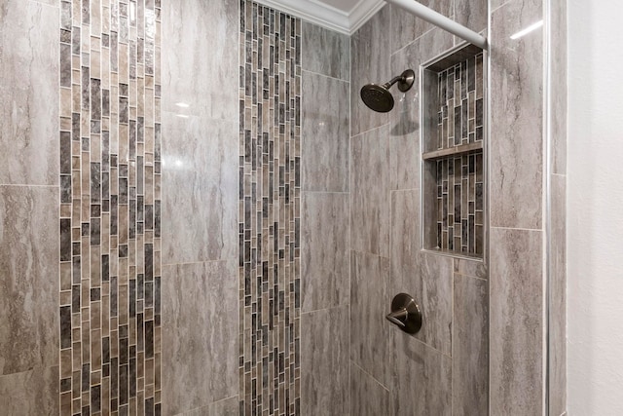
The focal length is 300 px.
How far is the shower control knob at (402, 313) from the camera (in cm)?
106.9
